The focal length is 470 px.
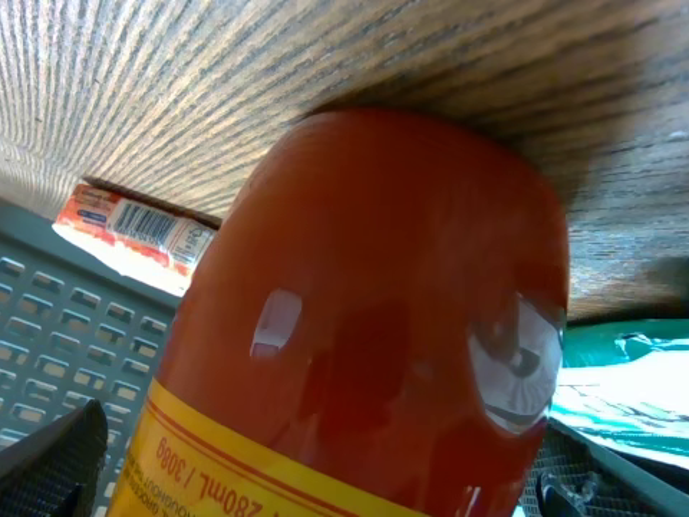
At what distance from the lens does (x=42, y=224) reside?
1.365 ft

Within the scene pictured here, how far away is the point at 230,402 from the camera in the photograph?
0.060 metres

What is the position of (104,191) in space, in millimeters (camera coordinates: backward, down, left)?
(-185, -28, 100)

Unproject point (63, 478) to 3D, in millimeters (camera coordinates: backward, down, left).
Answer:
(-76, 38, 48)

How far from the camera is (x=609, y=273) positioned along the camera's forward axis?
0.314 ft

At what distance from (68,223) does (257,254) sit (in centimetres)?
15.6

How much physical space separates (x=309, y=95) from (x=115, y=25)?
35mm

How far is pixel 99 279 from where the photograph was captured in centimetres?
44.2

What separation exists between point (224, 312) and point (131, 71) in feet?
0.179

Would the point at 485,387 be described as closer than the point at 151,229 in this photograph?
Yes

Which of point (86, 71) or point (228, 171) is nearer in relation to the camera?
point (86, 71)

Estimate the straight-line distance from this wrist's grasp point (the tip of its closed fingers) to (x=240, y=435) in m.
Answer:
0.039

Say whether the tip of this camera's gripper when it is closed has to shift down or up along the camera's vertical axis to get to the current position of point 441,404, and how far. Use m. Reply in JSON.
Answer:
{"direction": "up", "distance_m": 0.016}

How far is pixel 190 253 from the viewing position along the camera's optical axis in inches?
6.80

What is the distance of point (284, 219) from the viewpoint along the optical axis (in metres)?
0.065

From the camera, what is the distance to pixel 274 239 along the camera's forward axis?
6.5 centimetres

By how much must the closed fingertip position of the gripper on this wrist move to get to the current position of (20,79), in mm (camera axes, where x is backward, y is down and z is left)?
(-18, -81, 76)

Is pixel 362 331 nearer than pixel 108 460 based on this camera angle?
Yes

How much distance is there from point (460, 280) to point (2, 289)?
46.0cm

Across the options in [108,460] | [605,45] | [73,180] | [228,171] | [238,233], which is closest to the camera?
[605,45]

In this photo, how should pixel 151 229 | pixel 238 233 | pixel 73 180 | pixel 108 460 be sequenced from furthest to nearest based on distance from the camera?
pixel 108 460
pixel 73 180
pixel 151 229
pixel 238 233

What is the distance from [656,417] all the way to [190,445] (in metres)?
0.121

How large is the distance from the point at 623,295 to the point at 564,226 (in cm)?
4.0

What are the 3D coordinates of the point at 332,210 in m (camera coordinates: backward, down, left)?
(-0.063, -0.007, 0.002)

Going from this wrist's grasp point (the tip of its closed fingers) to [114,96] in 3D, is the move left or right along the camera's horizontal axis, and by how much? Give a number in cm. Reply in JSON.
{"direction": "left", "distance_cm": 4.5}

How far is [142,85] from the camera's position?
0.091m

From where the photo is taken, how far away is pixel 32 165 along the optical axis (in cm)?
20.4
